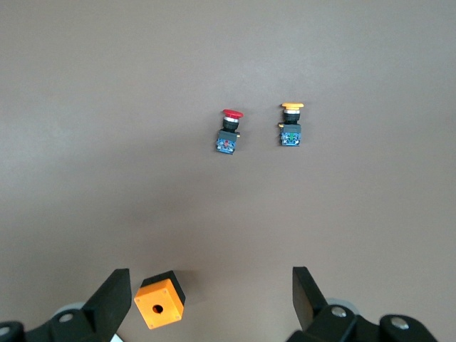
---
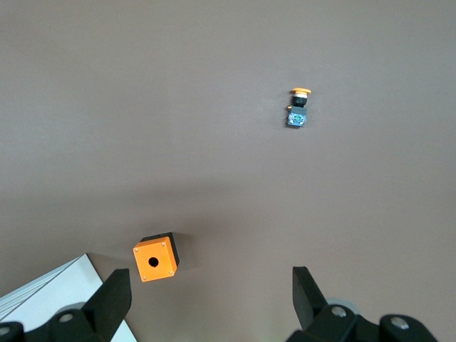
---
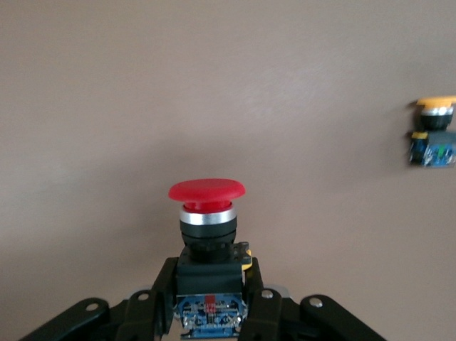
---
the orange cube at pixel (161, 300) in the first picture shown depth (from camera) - 54.4 centimeters
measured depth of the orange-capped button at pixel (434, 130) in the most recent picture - 30.3 centimeters
